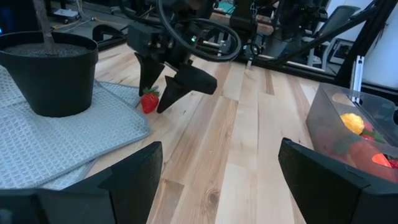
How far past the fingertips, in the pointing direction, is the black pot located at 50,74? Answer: About 16.4cm, forward only.
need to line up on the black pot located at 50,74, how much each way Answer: Move 20.7cm left and 1.5cm up to align with the black pot located at 50,74.
